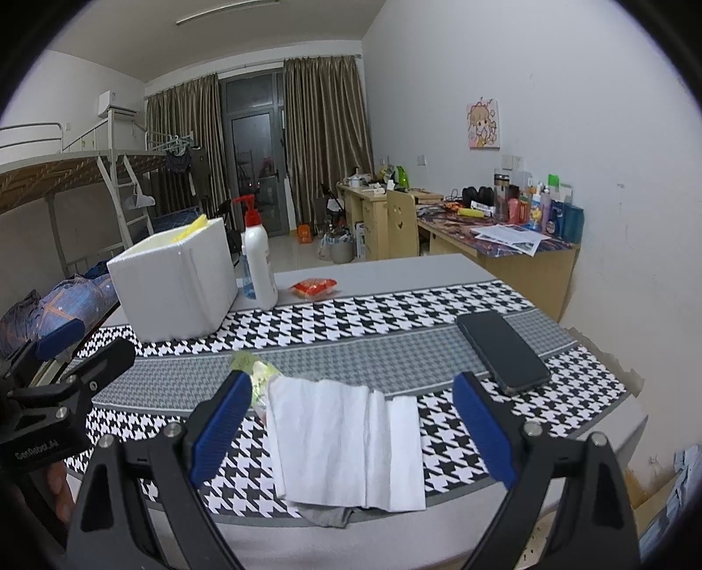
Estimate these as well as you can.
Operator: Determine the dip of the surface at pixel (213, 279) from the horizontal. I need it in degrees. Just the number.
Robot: 90
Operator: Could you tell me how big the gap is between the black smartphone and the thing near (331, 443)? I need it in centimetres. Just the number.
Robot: 10
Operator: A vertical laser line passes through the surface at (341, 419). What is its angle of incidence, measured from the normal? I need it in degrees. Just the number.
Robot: 23
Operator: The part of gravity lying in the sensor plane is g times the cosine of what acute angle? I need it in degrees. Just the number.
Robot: 25
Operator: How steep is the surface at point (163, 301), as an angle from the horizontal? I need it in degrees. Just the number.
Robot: 87
